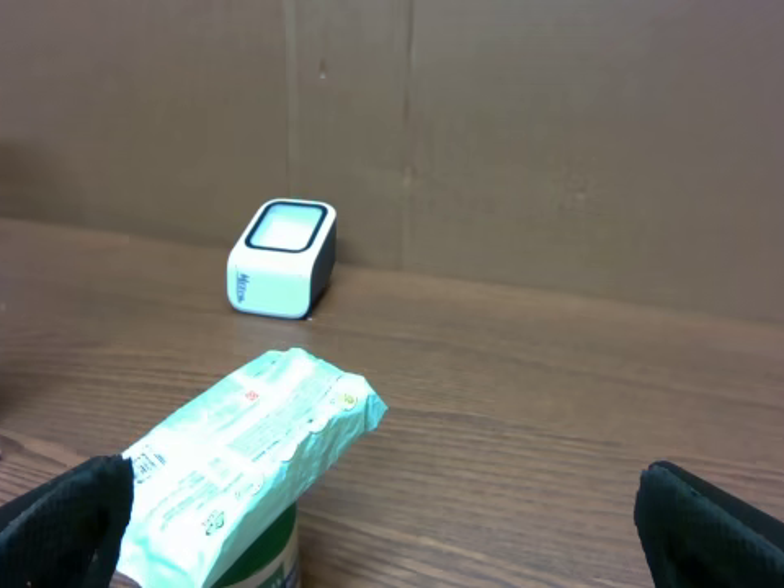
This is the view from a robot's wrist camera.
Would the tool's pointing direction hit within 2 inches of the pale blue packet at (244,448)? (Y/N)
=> N
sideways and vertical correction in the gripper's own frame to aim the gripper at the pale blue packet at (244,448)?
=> left by 0.055 metres / down by 0.069 metres
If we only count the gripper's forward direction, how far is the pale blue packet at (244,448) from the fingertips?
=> 0.089 metres
